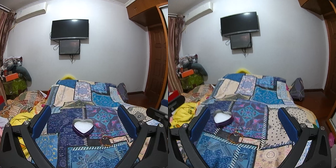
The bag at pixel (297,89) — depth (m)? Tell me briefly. Roughly 1.38 metres from the viewpoint.
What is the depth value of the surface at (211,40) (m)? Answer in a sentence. That's 1.41 metres.
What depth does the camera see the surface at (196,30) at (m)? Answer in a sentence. It's 1.30 metres away.
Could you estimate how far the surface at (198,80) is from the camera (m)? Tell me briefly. Estimated at 1.55 metres.
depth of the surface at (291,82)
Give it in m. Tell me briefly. 1.62 metres or so.
